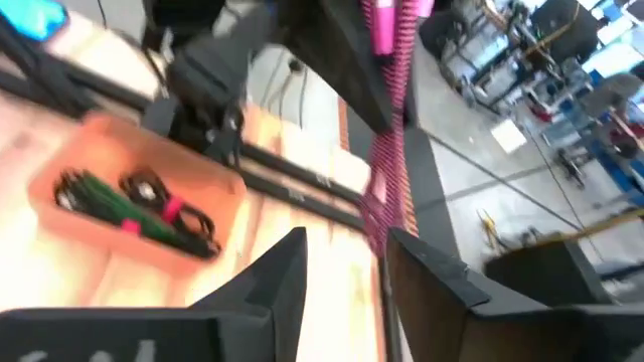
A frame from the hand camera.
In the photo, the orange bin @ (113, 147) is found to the left of the gripper.
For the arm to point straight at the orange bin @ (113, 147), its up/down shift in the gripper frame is 4 centimetres down.
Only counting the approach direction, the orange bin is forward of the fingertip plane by 29 centimetres.
